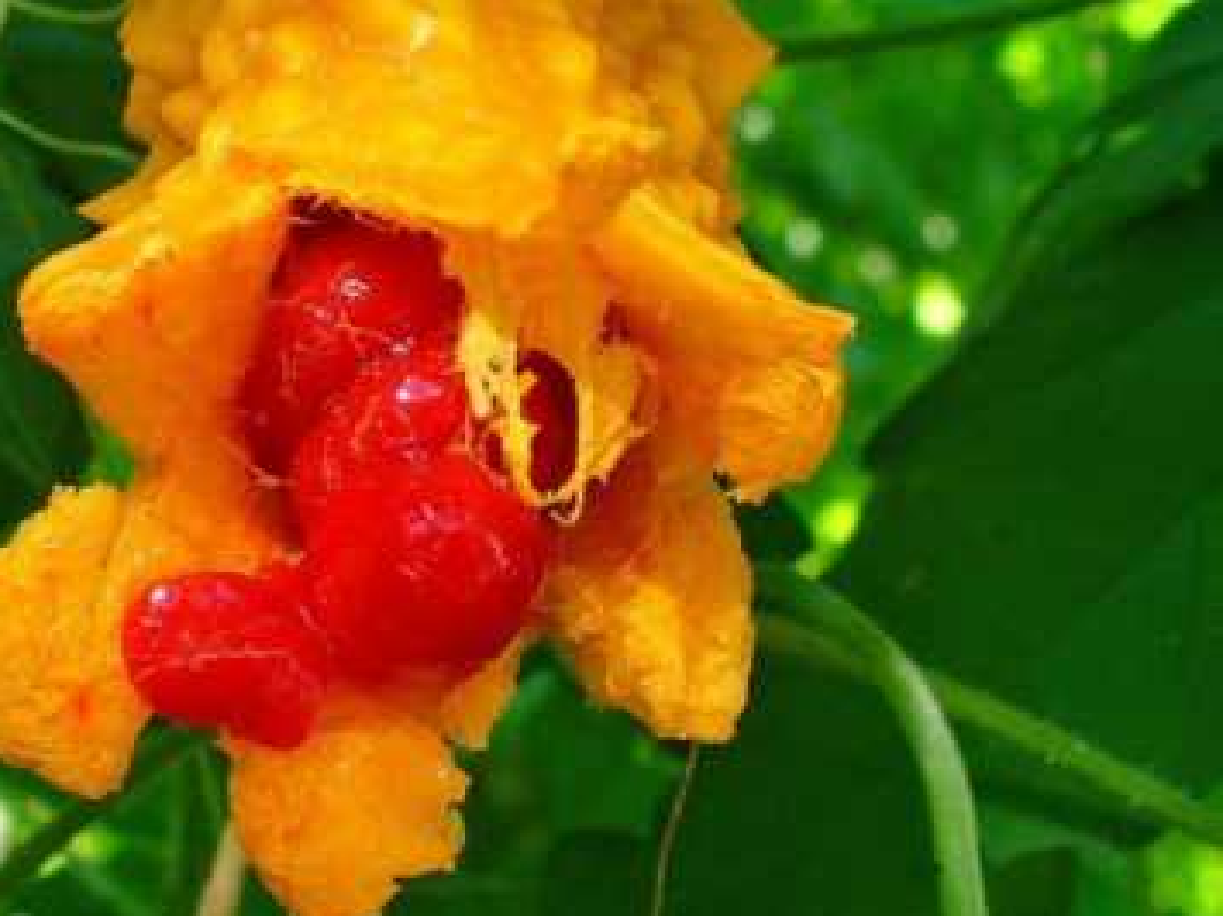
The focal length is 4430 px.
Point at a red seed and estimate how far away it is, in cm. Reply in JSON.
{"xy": [335, 325], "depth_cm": 29.2}
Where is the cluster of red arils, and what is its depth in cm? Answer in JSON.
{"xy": [360, 497], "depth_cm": 28.8}
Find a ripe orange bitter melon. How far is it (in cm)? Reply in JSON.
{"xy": [415, 60], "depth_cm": 28.9}
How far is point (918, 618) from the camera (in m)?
0.395
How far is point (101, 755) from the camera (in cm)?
29.2
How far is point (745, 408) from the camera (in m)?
0.296
